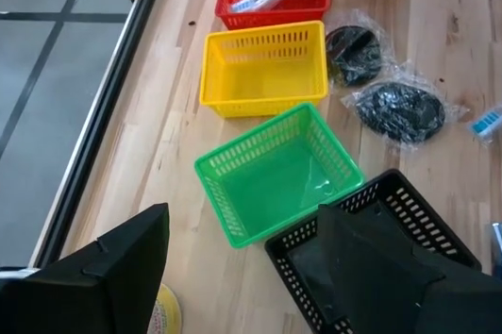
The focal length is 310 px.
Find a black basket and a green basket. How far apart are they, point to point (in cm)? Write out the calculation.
Black basket: pixel (389, 198), depth ≈ 32.8 cm
Green basket: pixel (284, 170), depth ≈ 38.3 cm
Difference across the image ≈ 10.6 cm
Depth difference = 38.3 - 32.8 = 5.5 cm
Total distance = √(difference across the image² + depth difference²) = √(10.6² + 5.5²) = 11.9 cm
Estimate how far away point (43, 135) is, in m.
1.62
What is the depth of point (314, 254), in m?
0.34
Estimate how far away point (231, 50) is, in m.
0.43
